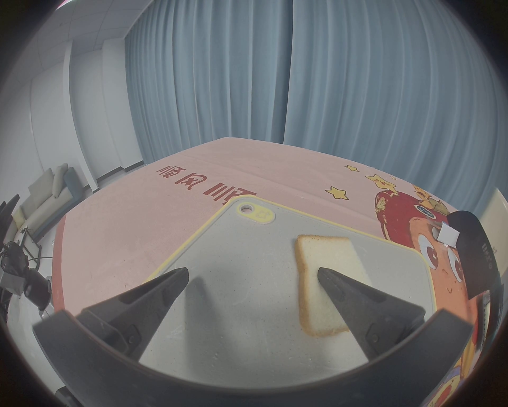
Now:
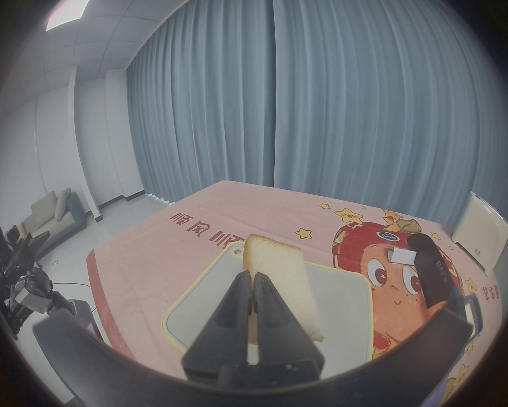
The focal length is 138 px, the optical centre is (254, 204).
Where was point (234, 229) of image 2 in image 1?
[241, 181]
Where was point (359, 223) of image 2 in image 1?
[395, 192]
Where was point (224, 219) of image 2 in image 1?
[227, 170]
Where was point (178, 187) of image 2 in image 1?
hidden
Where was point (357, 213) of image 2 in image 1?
[389, 182]
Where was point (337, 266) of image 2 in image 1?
[389, 238]
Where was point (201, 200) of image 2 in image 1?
[199, 153]
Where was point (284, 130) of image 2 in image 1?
[298, 91]
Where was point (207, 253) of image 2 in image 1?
[199, 211]
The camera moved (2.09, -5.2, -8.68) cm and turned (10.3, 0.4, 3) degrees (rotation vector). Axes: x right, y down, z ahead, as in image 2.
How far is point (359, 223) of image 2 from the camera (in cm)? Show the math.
In image 1: (395, 192)
Lens distortion: too large to triangulate
Estimated depth ≈ 29.5 cm
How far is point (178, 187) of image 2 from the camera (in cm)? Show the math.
In image 1: hidden, so can't triangulate
Estimated depth ≈ 177.1 cm
